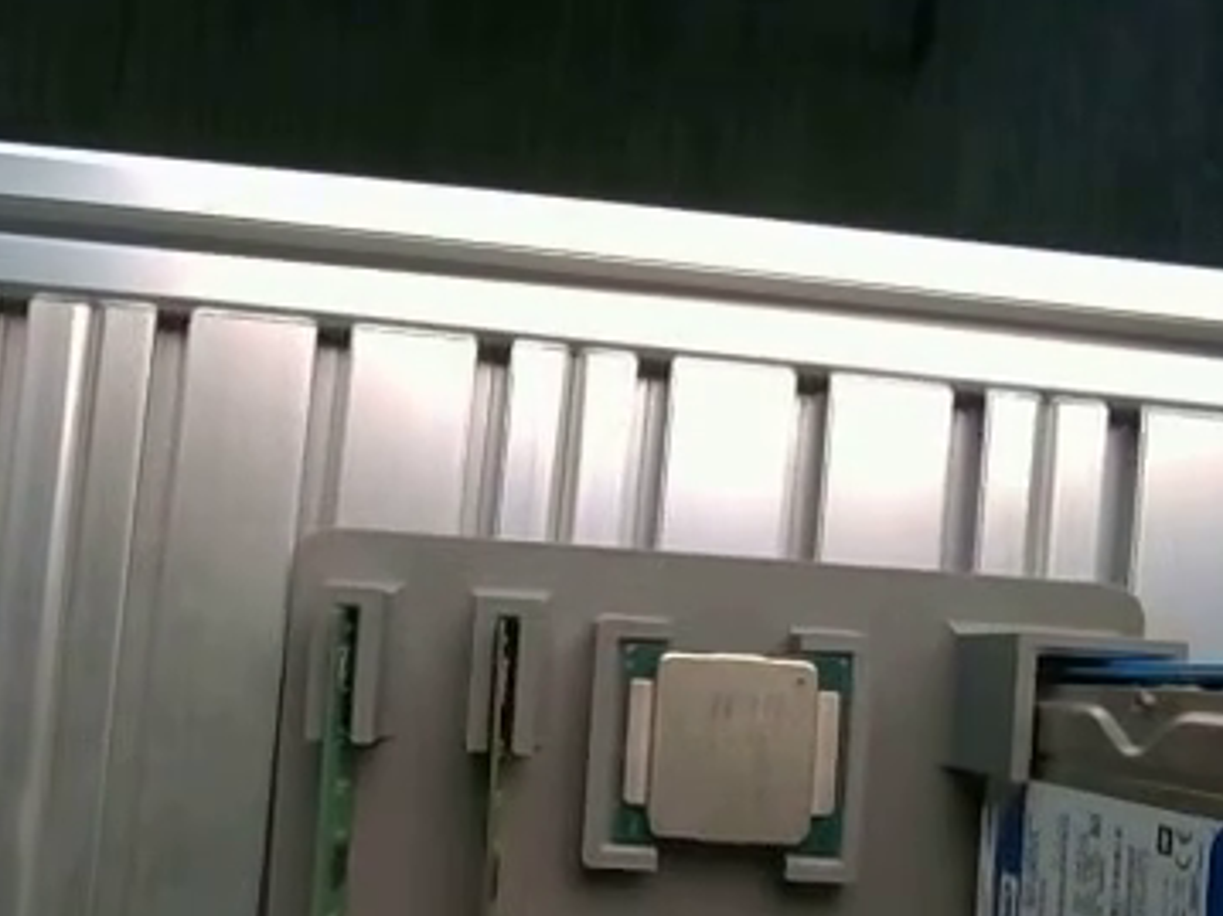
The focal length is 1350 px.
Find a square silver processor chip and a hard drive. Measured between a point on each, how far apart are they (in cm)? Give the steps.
Square silver processor chip: pixel (734, 750), depth: about 30.9 cm
Hard drive: pixel (1190, 876), depth: about 22.4 cm
Gap across the image: about 6.6 cm
Depth gap = 30.9 - 22.4 = 8.5 cm
Straight-line distance = sqrt(gap across the image^2 + depth gap^2) = sqrt(6.6^2 + 8.5^2) = 10.8 cm
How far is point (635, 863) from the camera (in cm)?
31.0
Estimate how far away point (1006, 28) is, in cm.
123.2
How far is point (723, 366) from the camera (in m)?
0.34
